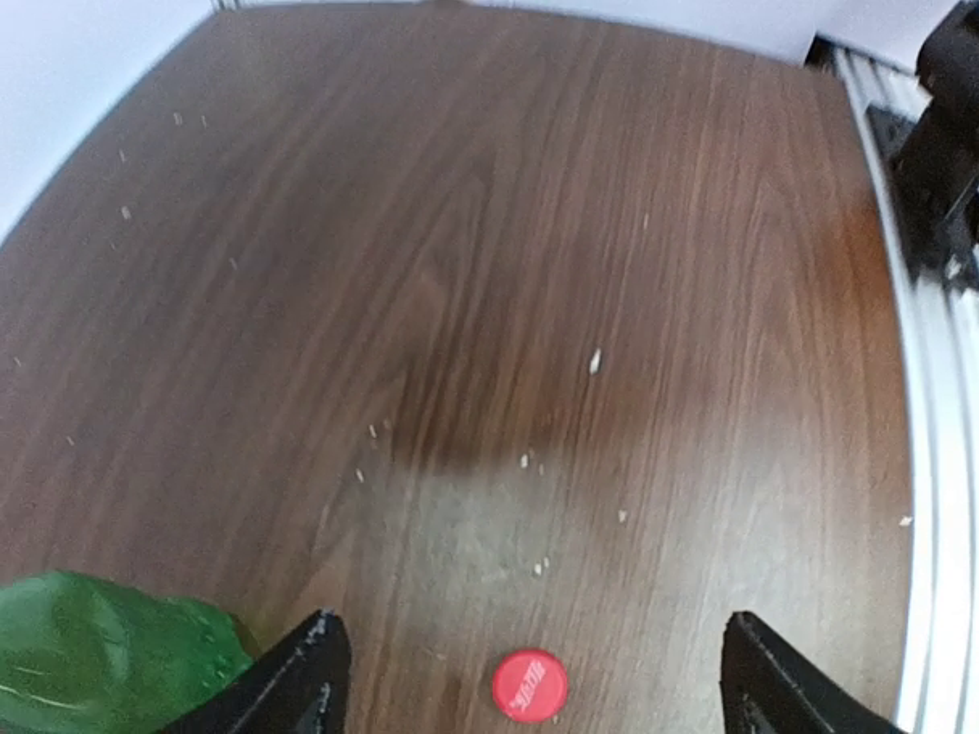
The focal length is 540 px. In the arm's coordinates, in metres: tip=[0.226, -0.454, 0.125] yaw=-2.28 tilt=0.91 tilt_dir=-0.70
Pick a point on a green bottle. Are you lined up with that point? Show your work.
Green bottle: at (105, 657)
Going straight down, the gripper lands at: (533, 636)
Offset right in the picture ≈ -0.122 m
Offset up in the picture ≈ -0.023 m
Picture right, in the arm's axes = (cos(yaw), sin(yaw)) = (cos(-2.28), sin(-2.28)) = (-0.651, -0.759)
Picture up, in the arm's axes = (-sin(yaw), cos(yaw)) = (0.759, -0.651)
Move = offset right · picture right + offset up · picture up = -0.122 · (-0.651, -0.759) + (-0.023) · (0.759, -0.651) = (0.062, 0.108) m
New position = tip + move = (0.226, -0.454) + (0.062, 0.108) = (0.288, -0.346) m
Length of the move = √(0.062² + 0.108²) = 0.125 m
Lined up (within 0.02 m)? 0.125 ≥ 0.02, so no
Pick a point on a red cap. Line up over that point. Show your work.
Red cap: at (532, 681)
Going straight down, the gripper lands at: (533, 636)
Offset right in the picture ≈ -0.001 m
Offset up in the picture ≈ -0.018 m
Picture right, in the arm's axes = (cos(yaw), sin(yaw)) = (cos(-2.28), sin(-2.28)) = (-0.651, -0.759)
Picture up, in the arm's axes = (-sin(yaw), cos(yaw)) = (0.759, -0.651)
Move = offset right · picture right + offset up · picture up = -0.001 · (-0.651, -0.759) + (-0.018) · (0.759, -0.651) = (-0.013, 0.012) m
New position = tip + move = (0.226, -0.454) + (-0.013, 0.012) = (0.213, -0.442) m
Length of the move = √((-0.013)² + 0.012²) = 0.018 m
Lined up to begin with (within 0.02 m)? 0.018 < 0.02, so yes
